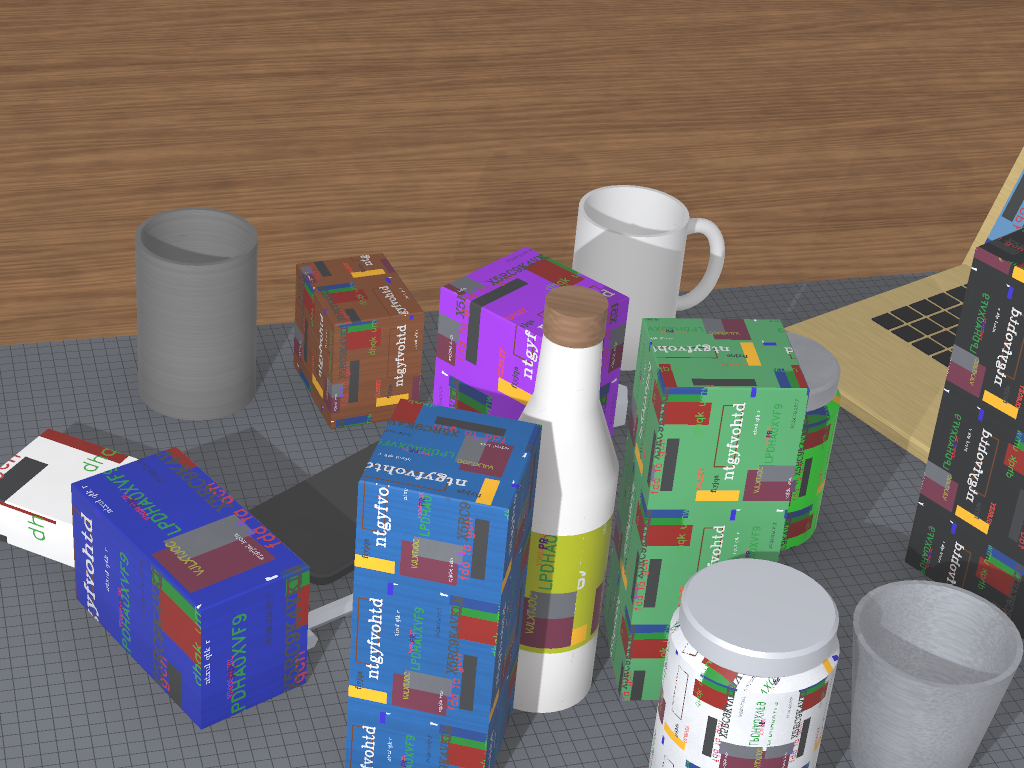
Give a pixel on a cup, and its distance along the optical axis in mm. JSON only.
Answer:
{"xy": [932, 651], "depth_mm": 1069}

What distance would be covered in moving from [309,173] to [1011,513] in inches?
86.54

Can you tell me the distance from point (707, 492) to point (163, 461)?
29.6 cm

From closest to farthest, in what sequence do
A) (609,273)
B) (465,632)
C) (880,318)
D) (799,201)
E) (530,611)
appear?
(465,632) → (530,611) → (609,273) → (880,318) → (799,201)

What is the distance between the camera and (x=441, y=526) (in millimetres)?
930

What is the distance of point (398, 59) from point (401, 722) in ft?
8.913

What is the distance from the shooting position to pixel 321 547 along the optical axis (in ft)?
3.825

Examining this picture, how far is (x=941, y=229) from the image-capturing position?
126.90 inches

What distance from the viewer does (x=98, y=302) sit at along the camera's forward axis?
283.9 centimetres

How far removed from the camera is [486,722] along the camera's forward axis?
98.5cm

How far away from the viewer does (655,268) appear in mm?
1329

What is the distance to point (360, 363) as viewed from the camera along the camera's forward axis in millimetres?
1262

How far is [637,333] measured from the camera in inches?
53.27

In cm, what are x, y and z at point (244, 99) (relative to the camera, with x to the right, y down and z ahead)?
(-44.4, -47.2, 342.3)

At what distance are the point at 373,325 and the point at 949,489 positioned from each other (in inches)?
13.97

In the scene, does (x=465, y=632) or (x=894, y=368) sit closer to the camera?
(x=465, y=632)

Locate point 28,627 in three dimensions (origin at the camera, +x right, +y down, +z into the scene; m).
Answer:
(-0.258, 0.130, 1.101)

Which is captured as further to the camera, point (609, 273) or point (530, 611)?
point (609, 273)
